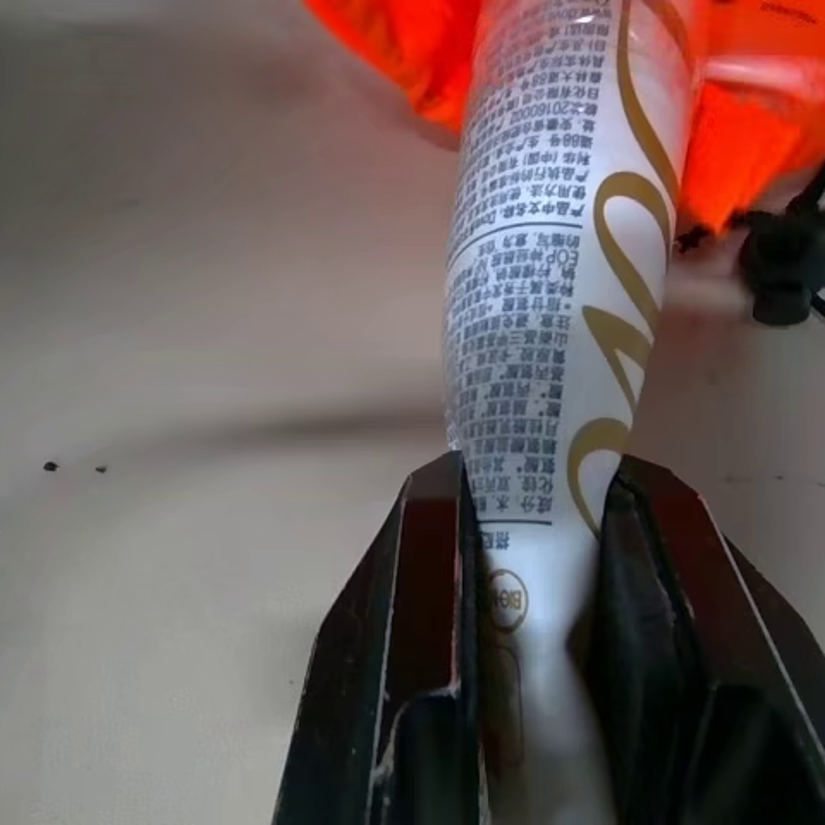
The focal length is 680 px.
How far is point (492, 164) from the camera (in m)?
0.089
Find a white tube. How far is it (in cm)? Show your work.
Position in the image: (574, 141)
Endpoints: (448, 396), (631, 416)
Apparent span = √((631 − 448)² + (416 − 396)²) = 184 px
Real span ≈ 2.2 cm
Distance = focal length × real span / apparent span = 680 × 2.2 / 184 = 8.1 cm
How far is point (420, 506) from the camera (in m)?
0.076
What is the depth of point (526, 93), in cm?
8.9
